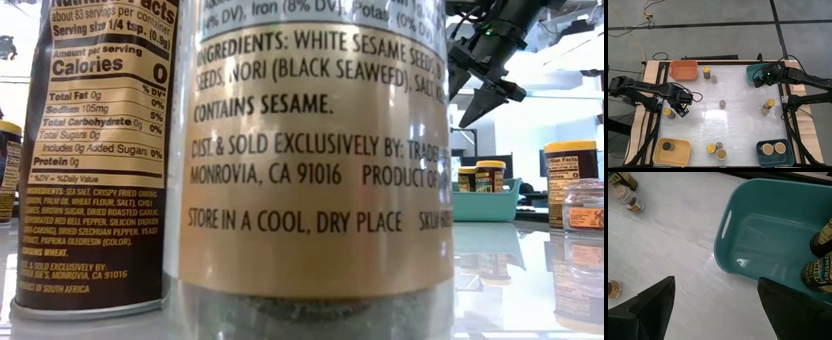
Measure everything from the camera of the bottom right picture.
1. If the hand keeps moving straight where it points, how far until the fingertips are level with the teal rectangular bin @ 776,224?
Approximately 0.183 metres
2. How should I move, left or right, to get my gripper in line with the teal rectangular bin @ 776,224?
Right
